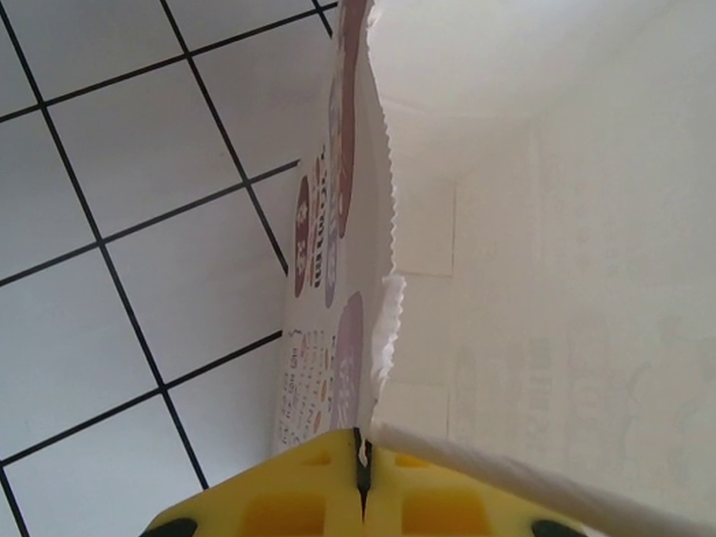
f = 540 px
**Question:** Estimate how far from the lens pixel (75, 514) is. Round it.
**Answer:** 31 cm

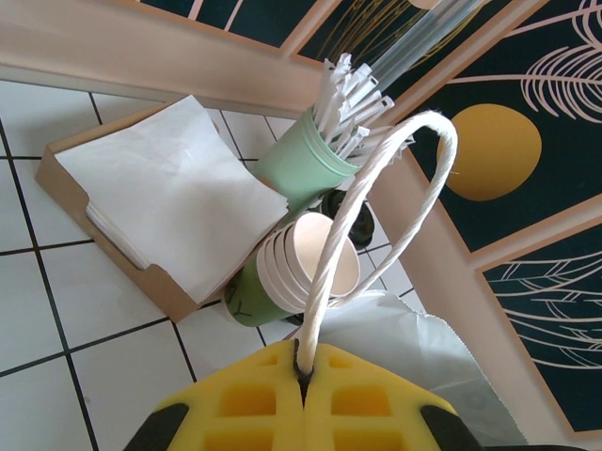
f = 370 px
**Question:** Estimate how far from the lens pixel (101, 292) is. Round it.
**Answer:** 36 cm

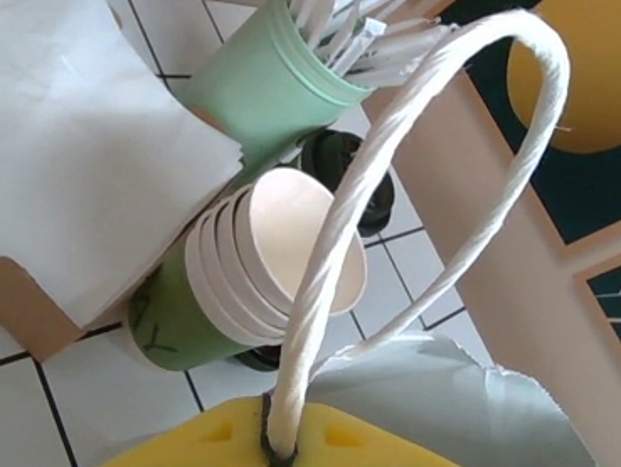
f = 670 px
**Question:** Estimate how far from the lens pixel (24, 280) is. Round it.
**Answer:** 35 cm

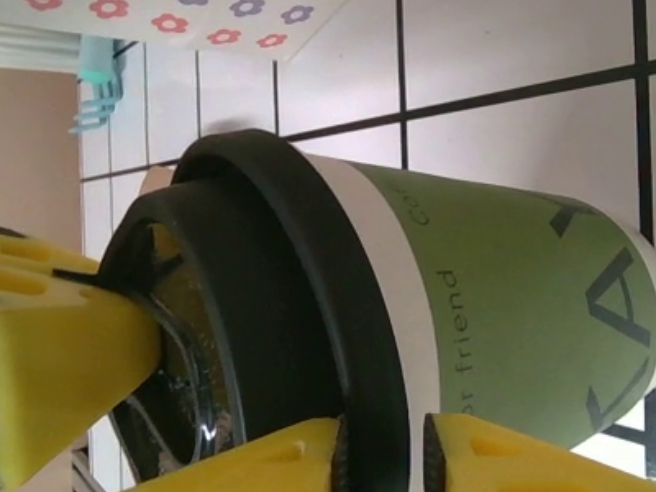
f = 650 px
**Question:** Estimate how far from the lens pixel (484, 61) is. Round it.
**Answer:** 21 cm

